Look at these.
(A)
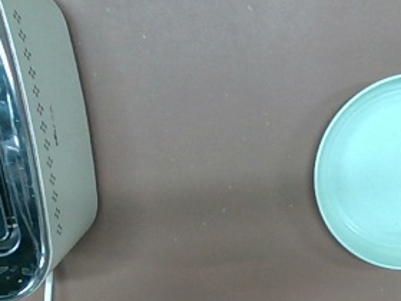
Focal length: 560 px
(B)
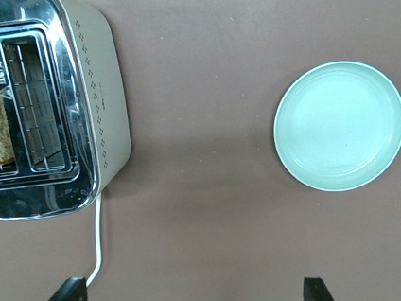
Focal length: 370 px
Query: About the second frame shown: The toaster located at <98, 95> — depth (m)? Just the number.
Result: 0.428
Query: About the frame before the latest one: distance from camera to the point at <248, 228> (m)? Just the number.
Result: 0.577
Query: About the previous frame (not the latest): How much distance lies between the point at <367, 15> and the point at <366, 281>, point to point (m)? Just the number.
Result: 0.275
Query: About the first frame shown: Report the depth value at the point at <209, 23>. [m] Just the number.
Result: 0.550
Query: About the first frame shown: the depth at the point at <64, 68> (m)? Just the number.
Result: 0.506
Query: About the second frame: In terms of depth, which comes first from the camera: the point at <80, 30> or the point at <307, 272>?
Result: point at <80, 30>
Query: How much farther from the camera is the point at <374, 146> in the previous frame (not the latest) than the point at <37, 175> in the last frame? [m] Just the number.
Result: 0.150
